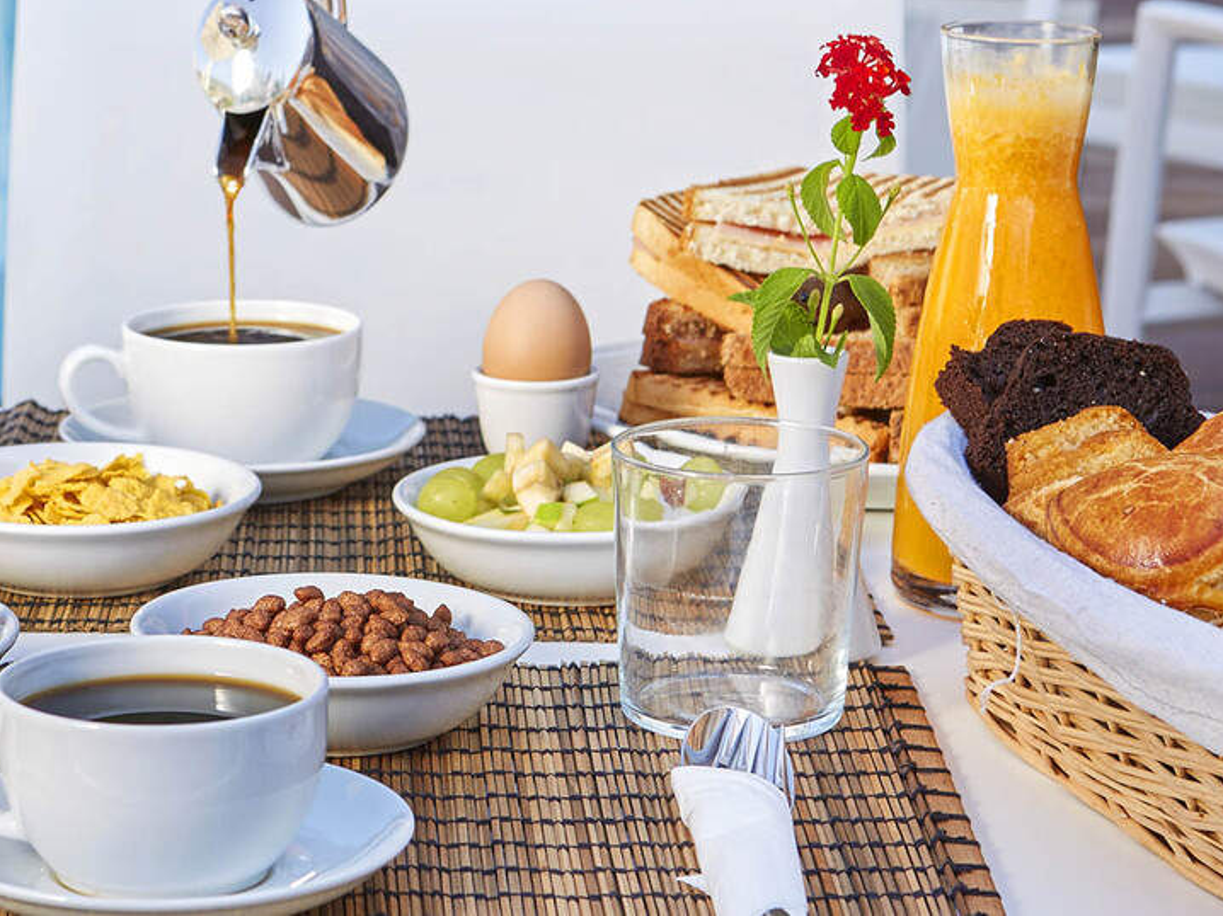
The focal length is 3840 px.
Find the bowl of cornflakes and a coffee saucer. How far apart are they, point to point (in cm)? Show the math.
Bowl of cornflakes: pixel (79, 515), depth ~ 144.1 cm
Coffee saucer: pixel (321, 472), depth ~ 156.1 cm
Offset in the image plane ~ 9.3 cm
Depth offset = 156.1 - 144.1 = 12.0 cm
Distance = sqrt(offset in the image plane**2 + depth offset**2) = sqrt(9.3**2 + 12.0**2) = 15.2 cm
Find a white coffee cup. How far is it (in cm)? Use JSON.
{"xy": [142, 770], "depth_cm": 113.5}
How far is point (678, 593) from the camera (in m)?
1.30
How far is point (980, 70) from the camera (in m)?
1.41
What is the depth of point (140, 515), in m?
1.44
